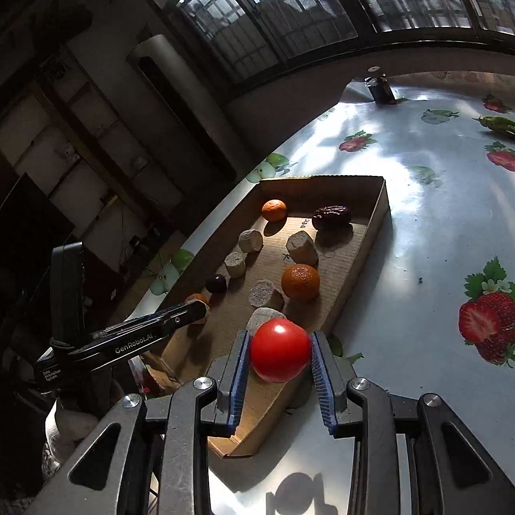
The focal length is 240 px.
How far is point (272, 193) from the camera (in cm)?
35.6
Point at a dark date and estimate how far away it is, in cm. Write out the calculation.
Location: (331, 217)
Edge pixels: (311, 220), (351, 214)
Span in the image = sqrt((351 - 311)**2 + (220 - 214)**2) = 40 px
True span ~ 4.4 cm
Distance = focal length * true span / span in the image = 240 * 4.4 / 40 = 26.4 cm
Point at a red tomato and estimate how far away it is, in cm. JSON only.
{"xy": [280, 346], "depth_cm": 11.1}
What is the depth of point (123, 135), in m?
1.37
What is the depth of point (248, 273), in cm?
29.2
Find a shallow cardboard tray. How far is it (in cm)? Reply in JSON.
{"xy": [192, 349], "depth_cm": 26.1}
